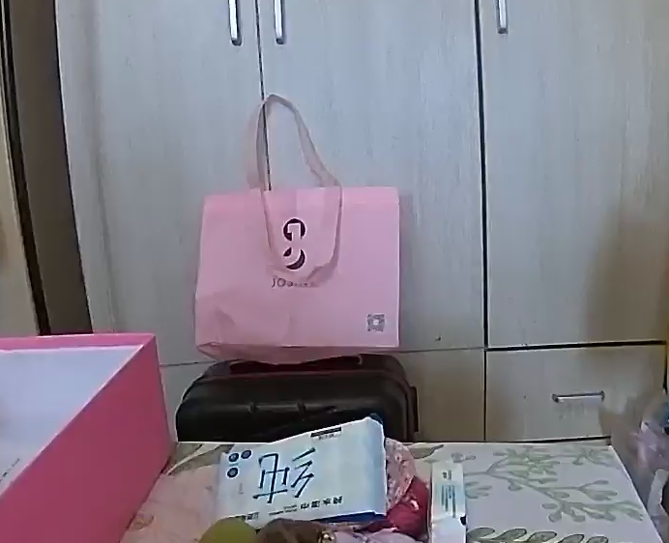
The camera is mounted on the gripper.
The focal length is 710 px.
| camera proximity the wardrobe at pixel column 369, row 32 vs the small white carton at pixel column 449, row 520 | The small white carton |
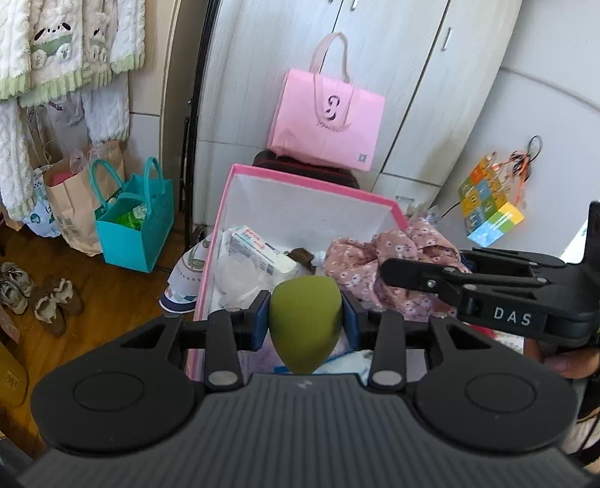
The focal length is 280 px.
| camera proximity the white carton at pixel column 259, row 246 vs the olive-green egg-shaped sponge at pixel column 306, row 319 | The olive-green egg-shaped sponge |
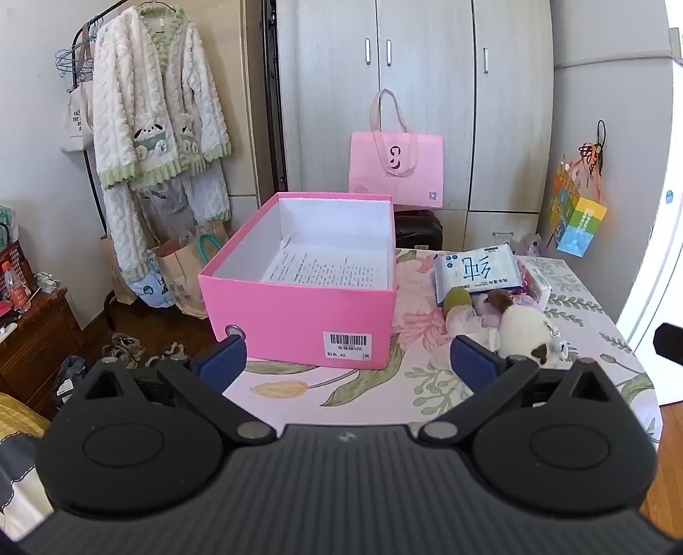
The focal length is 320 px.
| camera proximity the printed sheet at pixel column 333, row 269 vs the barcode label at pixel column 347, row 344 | The barcode label |
